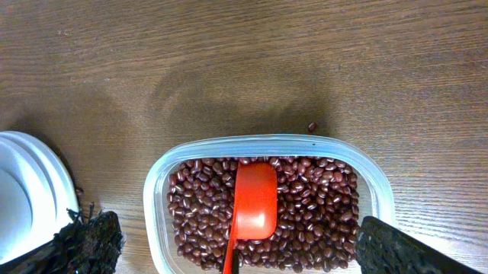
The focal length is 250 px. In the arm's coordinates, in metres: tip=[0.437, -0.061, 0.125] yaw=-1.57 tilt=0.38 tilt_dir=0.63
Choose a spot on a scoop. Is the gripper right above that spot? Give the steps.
Scoop: at (256, 181)
Spot straight below the gripper: (267, 175)
Error right in the image ≈ -0.006 m
Error up in the image ≈ -0.002 m
Image right, in the arm's axes = (cos(yaw), sin(yaw)) = (cos(-1.57), sin(-1.57)) = (0.001, -1.000)
Image up, in the arm's axes = (-sin(yaw), cos(yaw)) = (1.000, 0.001)
Move = error right * image right + error up * image up = -0.006 * (0.001, -1.000) + (-0.002) * (1.000, 0.001) = (-0.002, 0.006) m
Target = tip + move = (0.437, -0.061) + (-0.002, 0.006) = (0.435, -0.055) m
Distance to move = sqrt((-0.002)^2 + 0.006^2) = 0.006 m
Lined up (within 0.02 m)? 0.006 < 0.02, so yes
